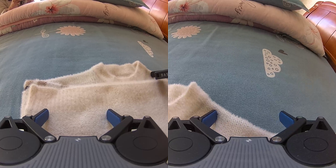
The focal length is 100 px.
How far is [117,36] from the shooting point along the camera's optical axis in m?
0.422

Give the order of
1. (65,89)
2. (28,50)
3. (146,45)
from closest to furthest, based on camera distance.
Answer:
1. (65,89)
2. (28,50)
3. (146,45)

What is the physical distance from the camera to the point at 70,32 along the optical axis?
1.326 feet

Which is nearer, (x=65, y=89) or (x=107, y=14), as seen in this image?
(x=65, y=89)

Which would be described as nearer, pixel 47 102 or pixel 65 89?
pixel 47 102

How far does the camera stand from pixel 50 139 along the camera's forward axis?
0.059 metres

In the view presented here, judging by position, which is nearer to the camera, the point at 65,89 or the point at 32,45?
the point at 65,89

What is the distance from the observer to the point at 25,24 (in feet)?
1.532

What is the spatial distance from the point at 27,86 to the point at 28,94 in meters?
0.034

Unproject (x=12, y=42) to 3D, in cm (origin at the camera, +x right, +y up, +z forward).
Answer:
(-35.6, 21.3, 35.4)

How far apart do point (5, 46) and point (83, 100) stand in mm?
481

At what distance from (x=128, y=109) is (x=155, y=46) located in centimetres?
53.2

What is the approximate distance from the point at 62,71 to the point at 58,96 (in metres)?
0.093

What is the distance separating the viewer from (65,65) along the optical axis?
10.28 inches

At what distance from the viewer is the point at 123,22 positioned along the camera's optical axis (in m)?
0.531

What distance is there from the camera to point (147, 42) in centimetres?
45.5

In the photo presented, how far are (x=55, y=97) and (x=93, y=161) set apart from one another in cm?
14.7

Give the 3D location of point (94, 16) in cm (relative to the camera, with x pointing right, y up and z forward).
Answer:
(7.1, 42.0, 48.8)

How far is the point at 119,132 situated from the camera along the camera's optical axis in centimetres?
6.8

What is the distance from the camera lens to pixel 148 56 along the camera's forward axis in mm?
343

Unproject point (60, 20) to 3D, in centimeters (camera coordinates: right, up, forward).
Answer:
(-14.2, 41.3, 51.0)

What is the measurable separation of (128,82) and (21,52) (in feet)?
1.201

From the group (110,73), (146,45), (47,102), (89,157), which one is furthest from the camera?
(146,45)
